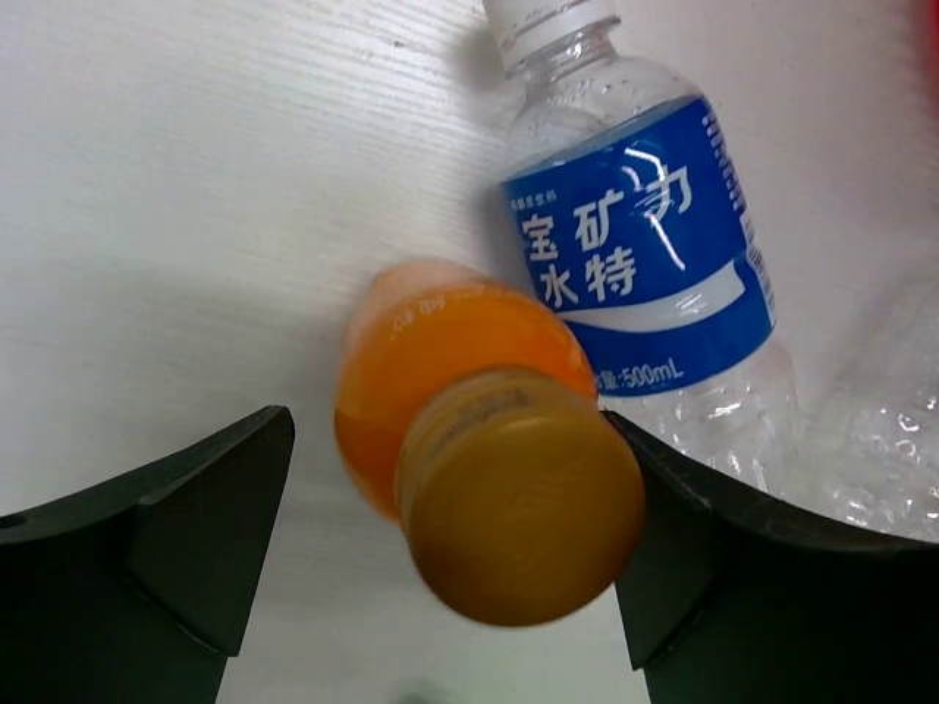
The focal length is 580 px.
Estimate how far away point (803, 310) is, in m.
0.220
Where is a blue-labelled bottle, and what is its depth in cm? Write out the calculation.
Position in the image: (624, 197)
Edges: (533, 280), (745, 211)
Size in the image = √((745 − 533)² + (280 − 211)²) = 223 px
Real size ≈ 5.7 cm
Distance from the camera = focal length × real size / size in the image = 580 × 5.7 / 223 = 14.8 cm
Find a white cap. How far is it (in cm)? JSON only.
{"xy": [525, 25], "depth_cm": 15.5}
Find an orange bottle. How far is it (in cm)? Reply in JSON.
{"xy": [474, 439], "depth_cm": 7.8}
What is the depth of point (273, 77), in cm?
16.9
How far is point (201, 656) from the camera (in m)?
0.102
